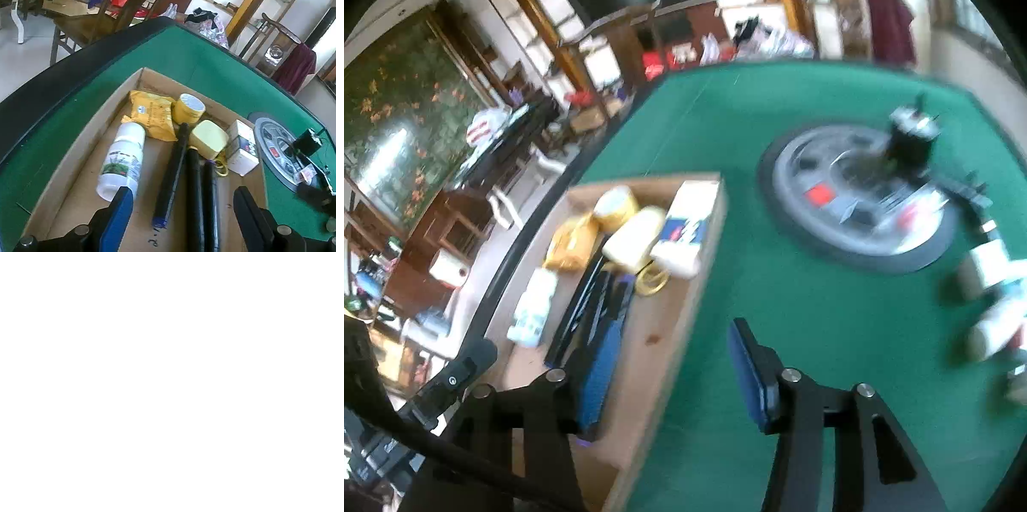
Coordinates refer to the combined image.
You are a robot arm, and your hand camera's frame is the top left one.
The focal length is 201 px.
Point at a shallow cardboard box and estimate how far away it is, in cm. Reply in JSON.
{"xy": [83, 200], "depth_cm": 15.1}
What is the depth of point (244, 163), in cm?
24.9
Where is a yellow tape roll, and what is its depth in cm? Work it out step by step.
Position in the image: (189, 108)
Edge pixels: (174, 102), (199, 119)
Apparent size = sqrt((199 - 174)^2 + (119 - 102)^2) = 30 px
Physical size ≈ 3.9 cm
Depth = focal length * physical size / apparent size = 201 * 3.9 / 30 = 26.1 cm
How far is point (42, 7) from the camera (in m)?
1.462
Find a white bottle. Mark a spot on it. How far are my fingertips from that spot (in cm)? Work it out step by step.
Where the fingertips would meet: at (180, 193), depth ≈ 13.1 cm
White bottle: at (123, 160), depth ≈ 15.6 cm
Forward = object depth - fingertip depth = 15.6 - 13.1 = 2.5 cm
Right of the fingertips ≈ -4.5 cm
Down from the fingertips ≈ -1.9 cm
Straight-line distance = sqrt(forward^2 + right^2 + down^2) = sqrt(2.5^2 + (-4.5)^2 + (-1.9)^2) = 5.5 cm
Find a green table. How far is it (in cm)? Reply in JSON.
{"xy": [207, 62], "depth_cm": 49.0}
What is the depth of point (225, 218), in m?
0.207
